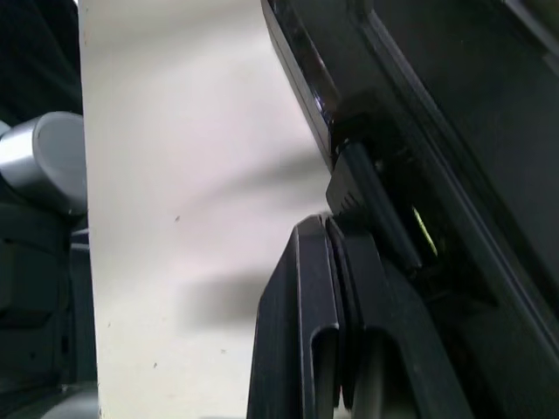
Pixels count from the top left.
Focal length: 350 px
Looking at this photo, is point column 158, row 320 or point column 381, row 144 farther from where the picture was taken?
=> Point column 158, row 320 is the more distant one.
Please tell me the depth of point column 207, row 196 as seen from the camera. Give it in m.
=> Close to 0.13 m.
Depth of point column 381, row 44 from the viewer (m)?
=> It's 0.09 m away.
Which one is closer to the lens, point column 284, row 309 or point column 114, row 181, in this image?
=> point column 284, row 309
What distance is point column 175, row 81 from the camera at (m)?
=> 0.15 m from the camera.
Let me check the distance from point column 284, row 309 to point column 114, row 181. Give it in m.
=> About 0.10 m apart.
